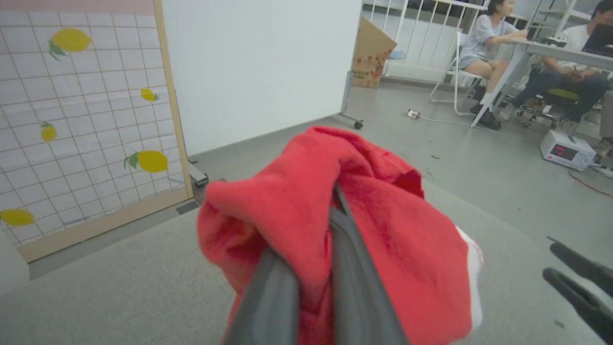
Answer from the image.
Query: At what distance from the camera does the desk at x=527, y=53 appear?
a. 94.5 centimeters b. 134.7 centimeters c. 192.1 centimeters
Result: c
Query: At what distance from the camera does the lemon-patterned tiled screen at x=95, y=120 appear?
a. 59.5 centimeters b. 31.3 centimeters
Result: a
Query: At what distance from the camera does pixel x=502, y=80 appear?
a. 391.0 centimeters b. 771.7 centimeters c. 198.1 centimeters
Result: c
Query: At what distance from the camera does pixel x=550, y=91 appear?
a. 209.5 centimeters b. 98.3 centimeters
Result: a
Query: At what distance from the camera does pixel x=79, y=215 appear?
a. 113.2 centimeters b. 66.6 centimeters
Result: b
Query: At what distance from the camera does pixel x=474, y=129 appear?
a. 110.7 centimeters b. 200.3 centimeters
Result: b
